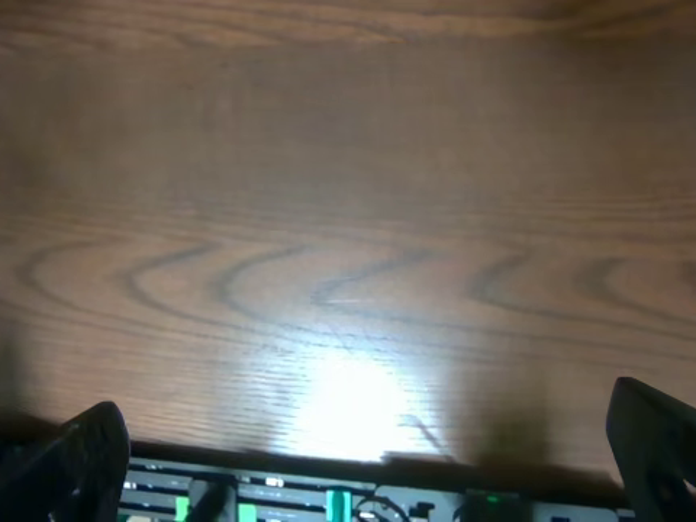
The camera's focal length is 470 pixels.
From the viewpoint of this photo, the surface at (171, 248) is 45 centimeters away.
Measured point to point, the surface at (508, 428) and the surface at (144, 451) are 35 centimeters apart.
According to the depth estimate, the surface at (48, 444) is 8 centimeters from the camera.
